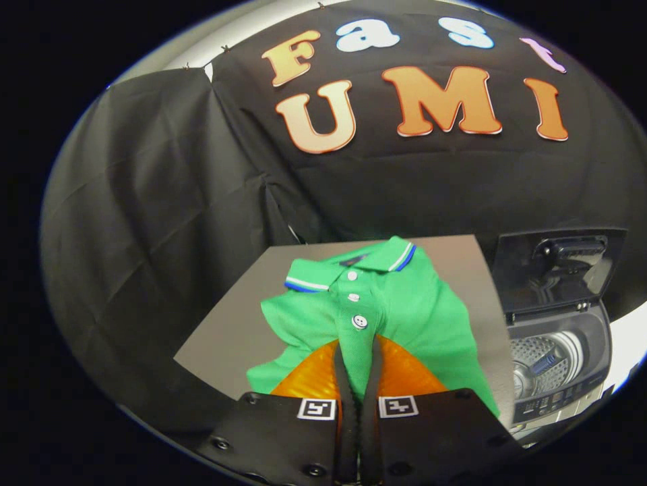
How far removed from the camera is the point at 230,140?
32.73 inches

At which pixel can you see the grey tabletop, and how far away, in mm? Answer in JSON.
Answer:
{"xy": [231, 331], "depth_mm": 248}

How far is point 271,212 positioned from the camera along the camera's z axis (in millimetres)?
1043

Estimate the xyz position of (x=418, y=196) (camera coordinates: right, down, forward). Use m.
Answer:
(0.363, -0.215, 0.788)

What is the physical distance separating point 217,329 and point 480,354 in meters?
0.314

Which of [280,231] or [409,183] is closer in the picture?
[409,183]

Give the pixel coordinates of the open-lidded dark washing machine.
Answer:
[558,352]

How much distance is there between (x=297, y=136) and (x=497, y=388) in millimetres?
1013

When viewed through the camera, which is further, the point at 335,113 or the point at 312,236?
the point at 312,236

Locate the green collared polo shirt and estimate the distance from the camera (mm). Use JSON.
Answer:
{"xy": [385, 304], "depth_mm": 201}

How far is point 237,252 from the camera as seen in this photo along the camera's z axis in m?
0.904

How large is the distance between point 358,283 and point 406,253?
0.074 m

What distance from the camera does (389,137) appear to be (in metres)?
0.687

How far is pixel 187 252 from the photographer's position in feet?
2.391

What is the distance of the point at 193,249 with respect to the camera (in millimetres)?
748

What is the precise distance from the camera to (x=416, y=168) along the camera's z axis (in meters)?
0.721

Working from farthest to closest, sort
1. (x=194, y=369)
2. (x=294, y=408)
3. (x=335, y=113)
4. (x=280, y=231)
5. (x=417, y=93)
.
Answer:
(x=280, y=231) > (x=335, y=113) > (x=417, y=93) > (x=194, y=369) > (x=294, y=408)

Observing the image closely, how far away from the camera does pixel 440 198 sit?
752mm

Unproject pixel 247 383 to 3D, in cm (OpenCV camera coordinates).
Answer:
(-8.6, 15.9, 17.2)

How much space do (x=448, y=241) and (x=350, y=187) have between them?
642mm
